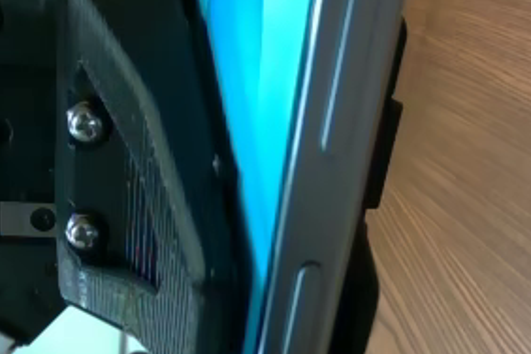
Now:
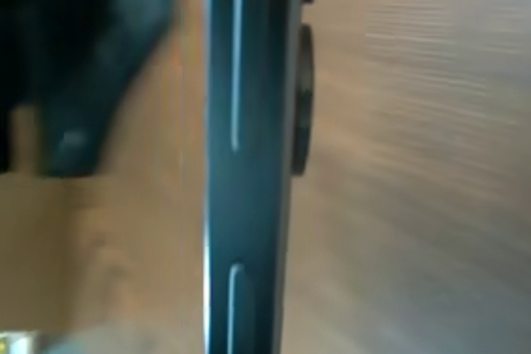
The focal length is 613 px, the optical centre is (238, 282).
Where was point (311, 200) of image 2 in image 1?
out of view
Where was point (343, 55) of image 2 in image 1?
out of view
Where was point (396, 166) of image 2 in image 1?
out of view
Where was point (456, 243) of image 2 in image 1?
out of view
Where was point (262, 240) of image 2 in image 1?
moved
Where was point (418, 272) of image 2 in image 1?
out of view
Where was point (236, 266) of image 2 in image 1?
moved
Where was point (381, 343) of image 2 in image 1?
out of view
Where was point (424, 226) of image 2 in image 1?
out of view
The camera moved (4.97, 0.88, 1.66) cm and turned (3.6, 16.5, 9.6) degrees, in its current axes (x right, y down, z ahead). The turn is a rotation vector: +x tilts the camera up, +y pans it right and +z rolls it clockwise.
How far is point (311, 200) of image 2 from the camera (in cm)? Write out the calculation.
In image 1: out of view, so can't triangulate
Depth by eye ~ 33.2 cm
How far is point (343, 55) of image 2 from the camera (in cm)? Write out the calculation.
In image 1: out of view, so can't triangulate
Depth by eye ~ 29.8 cm
